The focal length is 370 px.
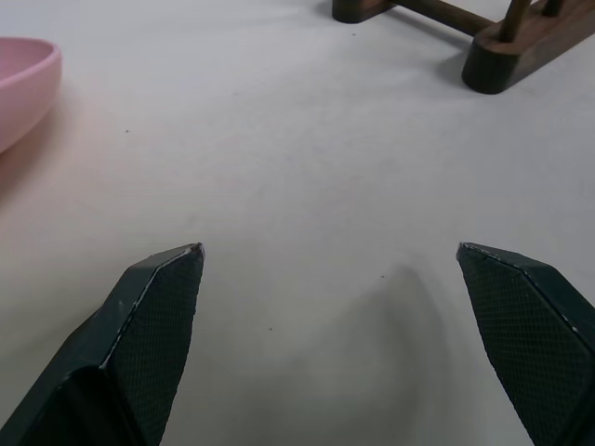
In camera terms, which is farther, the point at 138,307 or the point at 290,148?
the point at 290,148

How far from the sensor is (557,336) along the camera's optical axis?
64 millimetres

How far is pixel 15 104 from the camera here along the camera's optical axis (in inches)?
5.22

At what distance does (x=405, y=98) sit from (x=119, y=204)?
0.135 meters

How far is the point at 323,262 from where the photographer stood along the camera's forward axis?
0.121m

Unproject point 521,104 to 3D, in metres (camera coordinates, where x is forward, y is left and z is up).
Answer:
(0.172, -0.105, 0.056)

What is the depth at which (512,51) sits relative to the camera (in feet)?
0.556

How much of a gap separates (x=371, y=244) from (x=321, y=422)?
0.057 metres

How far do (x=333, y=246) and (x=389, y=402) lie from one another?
5.0cm

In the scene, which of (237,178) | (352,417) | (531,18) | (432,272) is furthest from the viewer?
(531,18)

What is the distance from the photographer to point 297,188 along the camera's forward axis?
0.142 metres

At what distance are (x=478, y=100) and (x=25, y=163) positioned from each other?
7.97 inches

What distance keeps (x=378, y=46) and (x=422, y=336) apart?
0.167 meters

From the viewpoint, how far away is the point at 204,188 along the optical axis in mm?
143

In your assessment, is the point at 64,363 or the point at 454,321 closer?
the point at 64,363

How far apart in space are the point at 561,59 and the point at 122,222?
0.229 meters

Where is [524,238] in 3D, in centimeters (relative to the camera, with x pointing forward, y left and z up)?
(12.4, -7.7, -0.5)

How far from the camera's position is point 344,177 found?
0.476 ft

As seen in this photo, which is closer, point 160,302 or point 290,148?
point 160,302

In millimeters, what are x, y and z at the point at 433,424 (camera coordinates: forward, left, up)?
(90, -33, -49)

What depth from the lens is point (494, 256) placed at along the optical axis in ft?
0.280

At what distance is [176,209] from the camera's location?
13.6 cm

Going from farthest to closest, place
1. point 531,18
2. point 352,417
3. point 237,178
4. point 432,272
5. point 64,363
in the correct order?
1. point 531,18
2. point 237,178
3. point 432,272
4. point 352,417
5. point 64,363
